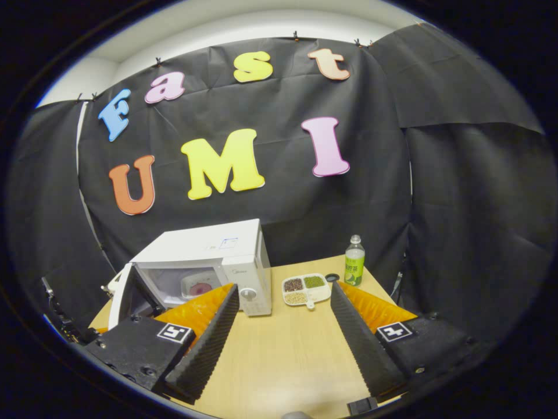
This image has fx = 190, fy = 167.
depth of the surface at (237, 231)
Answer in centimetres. about 61 cm
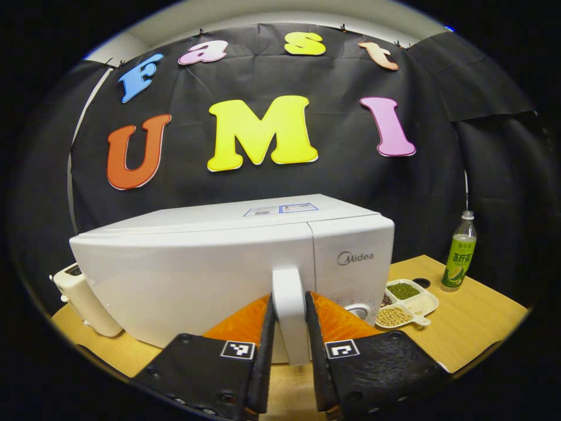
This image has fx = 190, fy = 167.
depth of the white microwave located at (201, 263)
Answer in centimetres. about 13 cm
